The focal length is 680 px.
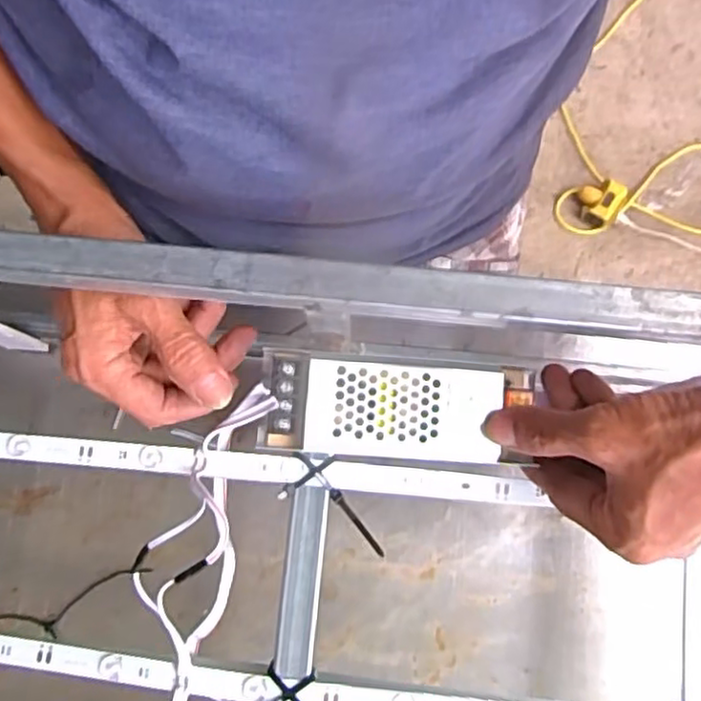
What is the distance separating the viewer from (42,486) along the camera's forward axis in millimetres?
484

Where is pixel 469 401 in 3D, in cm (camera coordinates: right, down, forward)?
(6.2, 2.7, 35.5)

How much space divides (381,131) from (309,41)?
45 millimetres

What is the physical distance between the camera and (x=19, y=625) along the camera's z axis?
0.46 metres

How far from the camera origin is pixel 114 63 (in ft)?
0.88

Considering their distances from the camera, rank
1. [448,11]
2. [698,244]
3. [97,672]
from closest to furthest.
[448,11]
[97,672]
[698,244]

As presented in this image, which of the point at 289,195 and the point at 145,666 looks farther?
the point at 145,666

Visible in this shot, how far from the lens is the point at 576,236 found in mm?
1300

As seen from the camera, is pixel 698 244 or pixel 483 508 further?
pixel 698 244

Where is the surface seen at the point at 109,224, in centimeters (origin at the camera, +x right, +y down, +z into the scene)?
(-12.0, -6.3, 34.1)

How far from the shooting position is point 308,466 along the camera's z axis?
36.8cm

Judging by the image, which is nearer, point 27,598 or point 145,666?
point 145,666

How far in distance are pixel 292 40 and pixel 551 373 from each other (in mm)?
216

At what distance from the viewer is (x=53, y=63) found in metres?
0.31

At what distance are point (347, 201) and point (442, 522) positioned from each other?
0.26m

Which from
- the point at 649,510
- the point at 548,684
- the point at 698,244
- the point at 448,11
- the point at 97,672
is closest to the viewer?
the point at 448,11

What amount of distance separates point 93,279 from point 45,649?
206 millimetres

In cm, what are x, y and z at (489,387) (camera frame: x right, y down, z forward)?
(7.3, 1.9, 35.7)

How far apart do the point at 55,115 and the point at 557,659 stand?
0.45 m

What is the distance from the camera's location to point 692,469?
275 millimetres

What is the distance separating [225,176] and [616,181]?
3.800 feet

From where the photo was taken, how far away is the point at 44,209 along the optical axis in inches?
13.41

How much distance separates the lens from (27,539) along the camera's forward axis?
18.73 inches
